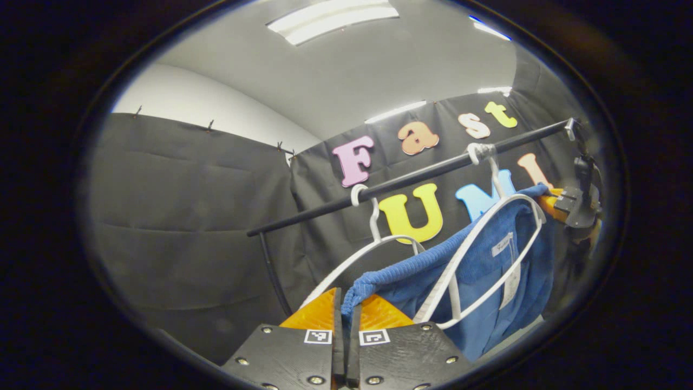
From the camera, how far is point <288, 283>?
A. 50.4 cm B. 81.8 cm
B.
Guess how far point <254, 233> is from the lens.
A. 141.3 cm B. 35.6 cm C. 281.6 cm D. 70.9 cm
B.
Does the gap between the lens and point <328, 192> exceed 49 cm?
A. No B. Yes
B.
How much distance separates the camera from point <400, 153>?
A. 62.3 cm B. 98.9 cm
B.
